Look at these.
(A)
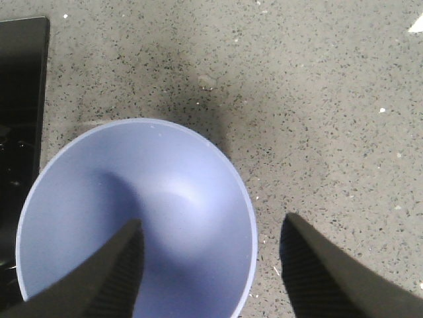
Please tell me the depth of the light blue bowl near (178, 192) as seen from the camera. 10.2 inches
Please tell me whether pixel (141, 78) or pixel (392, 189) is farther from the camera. Pixel (141, 78)
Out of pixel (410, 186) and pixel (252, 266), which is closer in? Pixel (252, 266)
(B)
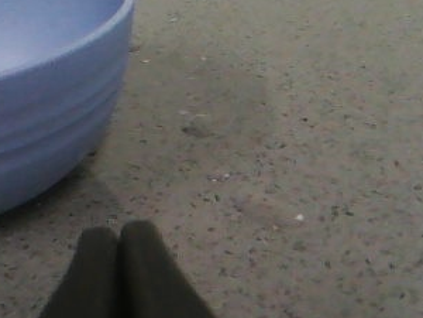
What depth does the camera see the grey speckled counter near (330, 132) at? 11.8 inches
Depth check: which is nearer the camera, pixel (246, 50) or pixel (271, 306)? Pixel (271, 306)
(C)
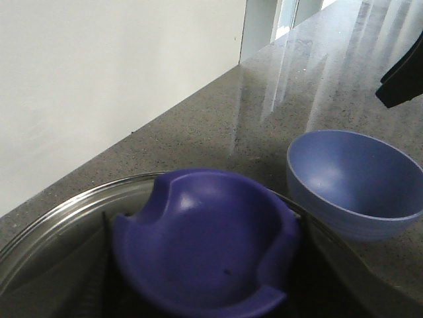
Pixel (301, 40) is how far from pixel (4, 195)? 31.4 inches
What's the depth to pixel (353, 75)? 28.6 inches
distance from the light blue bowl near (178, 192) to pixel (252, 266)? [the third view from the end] 3.8 inches
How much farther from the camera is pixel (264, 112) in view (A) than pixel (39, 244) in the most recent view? 4.9 inches
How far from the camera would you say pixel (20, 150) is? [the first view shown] 11.5 inches
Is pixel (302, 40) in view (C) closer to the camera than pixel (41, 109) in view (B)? No
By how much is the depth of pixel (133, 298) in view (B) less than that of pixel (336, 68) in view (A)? 7.3 inches
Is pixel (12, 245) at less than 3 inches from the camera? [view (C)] No
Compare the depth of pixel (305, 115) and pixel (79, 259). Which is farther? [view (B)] Pixel (305, 115)
